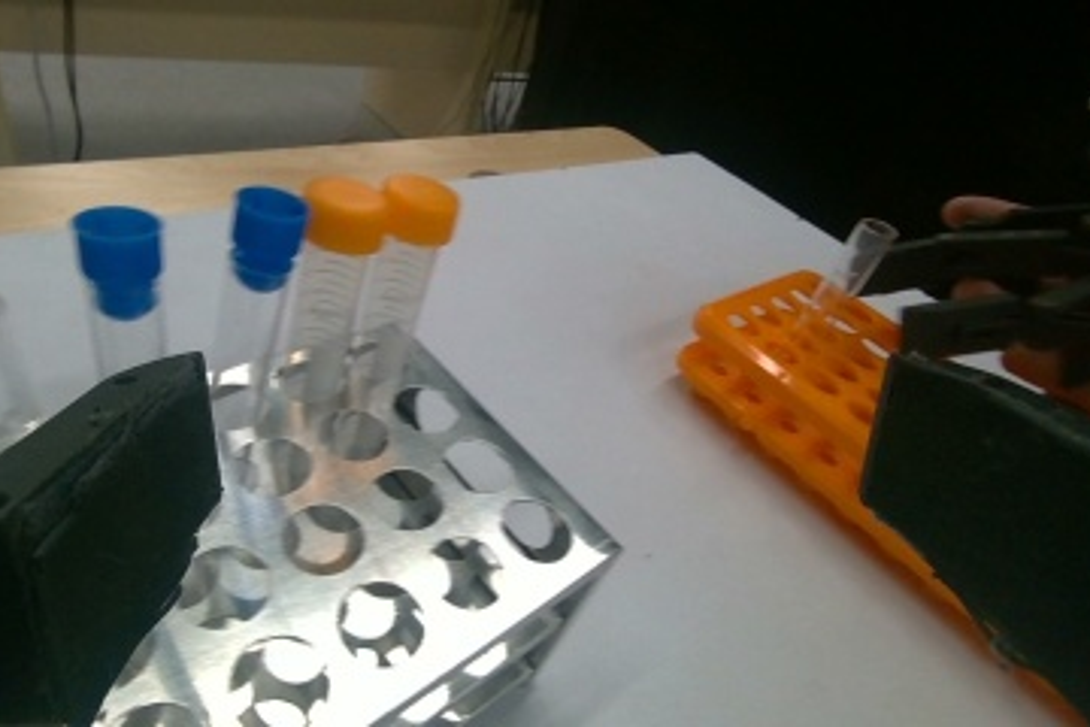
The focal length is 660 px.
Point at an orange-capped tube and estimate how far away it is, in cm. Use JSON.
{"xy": [346, 204], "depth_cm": 15.0}
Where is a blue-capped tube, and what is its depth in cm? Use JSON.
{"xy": [113, 231], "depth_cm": 12.5}
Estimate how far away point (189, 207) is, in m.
0.402
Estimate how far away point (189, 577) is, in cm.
13.3
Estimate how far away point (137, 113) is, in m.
1.888
